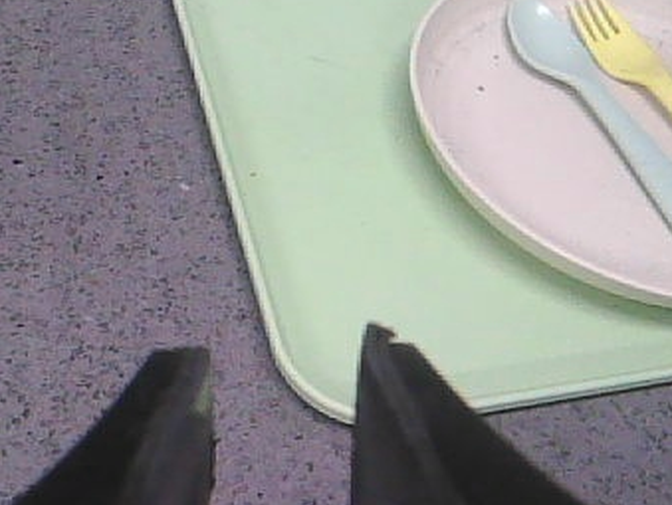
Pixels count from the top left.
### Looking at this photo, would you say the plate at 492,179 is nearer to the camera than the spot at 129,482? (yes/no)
no

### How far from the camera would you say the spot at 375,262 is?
14.4 inches

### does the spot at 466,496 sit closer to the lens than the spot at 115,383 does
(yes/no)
yes

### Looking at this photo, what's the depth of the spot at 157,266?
13.7 inches

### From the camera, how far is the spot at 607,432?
13.5 inches

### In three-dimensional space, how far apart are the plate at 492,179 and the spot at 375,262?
2.7 inches

